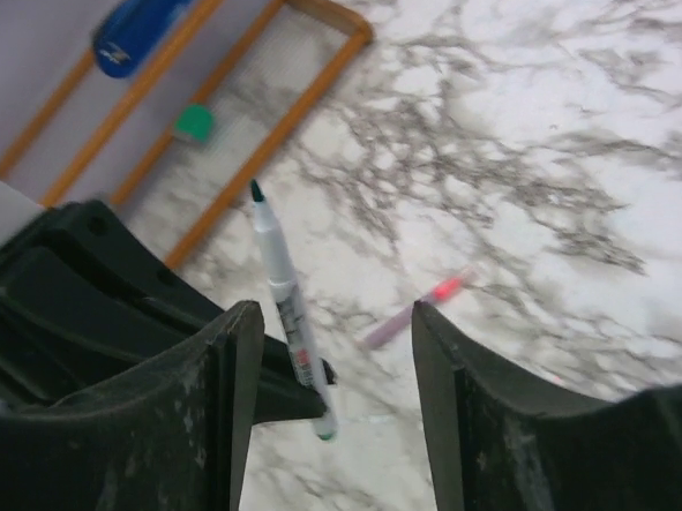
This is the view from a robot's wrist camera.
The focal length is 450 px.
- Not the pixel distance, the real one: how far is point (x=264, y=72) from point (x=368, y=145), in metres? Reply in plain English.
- The vector from point (x=264, y=72) to point (x=368, y=145) has a length of 0.216 m.
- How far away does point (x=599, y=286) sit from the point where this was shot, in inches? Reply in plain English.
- The camera sees point (x=599, y=286) at a depth of 13.5 in.
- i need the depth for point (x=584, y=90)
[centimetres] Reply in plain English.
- Relative to the camera, point (x=584, y=90) sits at a depth of 39.9 cm.
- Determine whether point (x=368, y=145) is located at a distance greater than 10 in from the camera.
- yes
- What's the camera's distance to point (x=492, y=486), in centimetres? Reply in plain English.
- Looking through the camera, point (x=492, y=486) is about 6.5 cm away.
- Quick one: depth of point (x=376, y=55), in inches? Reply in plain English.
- The distance between the lens and point (x=376, y=55) is 20.8 in.
